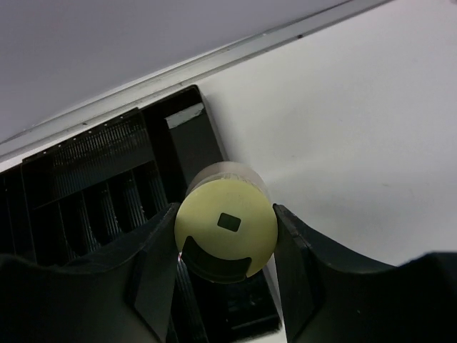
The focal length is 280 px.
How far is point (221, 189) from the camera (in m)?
0.121
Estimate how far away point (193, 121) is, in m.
0.431
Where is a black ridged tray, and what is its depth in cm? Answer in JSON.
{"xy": [92, 193], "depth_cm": 42.2}
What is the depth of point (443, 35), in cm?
37.3
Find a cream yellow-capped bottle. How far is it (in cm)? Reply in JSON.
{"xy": [226, 229], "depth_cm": 12.2}
